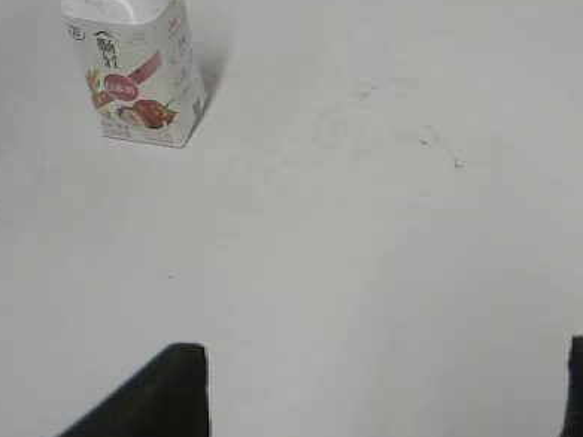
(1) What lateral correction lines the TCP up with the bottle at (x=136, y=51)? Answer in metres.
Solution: left: 0.14 m
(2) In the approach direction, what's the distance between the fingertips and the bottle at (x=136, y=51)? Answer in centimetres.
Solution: about 32 cm
